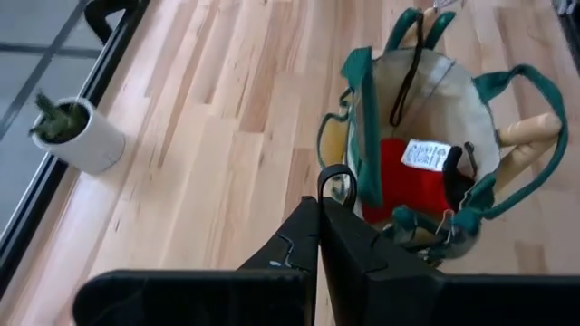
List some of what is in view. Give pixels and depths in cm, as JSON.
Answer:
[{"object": "white label", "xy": [426, 155], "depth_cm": 26.8}]

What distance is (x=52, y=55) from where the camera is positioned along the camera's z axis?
83.46 inches

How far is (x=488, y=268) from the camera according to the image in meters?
0.340

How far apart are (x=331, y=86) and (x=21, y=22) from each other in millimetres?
3058

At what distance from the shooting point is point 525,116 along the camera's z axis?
424 millimetres

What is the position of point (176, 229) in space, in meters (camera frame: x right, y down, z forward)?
(-0.153, 0.084, 0.385)

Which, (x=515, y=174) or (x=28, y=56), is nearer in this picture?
(x=515, y=174)

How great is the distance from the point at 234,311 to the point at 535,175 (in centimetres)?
47.9

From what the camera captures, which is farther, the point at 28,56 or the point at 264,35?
the point at 28,56

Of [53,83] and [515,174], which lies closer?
[515,174]

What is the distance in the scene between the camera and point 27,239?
38.8 cm

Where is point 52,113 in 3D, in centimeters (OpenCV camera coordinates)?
(-30.4, -6.6, 36.7)

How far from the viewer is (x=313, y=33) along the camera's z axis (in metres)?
0.533

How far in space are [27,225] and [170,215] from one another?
19.2 centimetres

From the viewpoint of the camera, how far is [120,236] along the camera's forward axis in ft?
1.265

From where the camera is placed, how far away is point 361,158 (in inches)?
9.84

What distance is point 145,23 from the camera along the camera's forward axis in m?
0.573

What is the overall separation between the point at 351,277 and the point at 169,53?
0.570 m
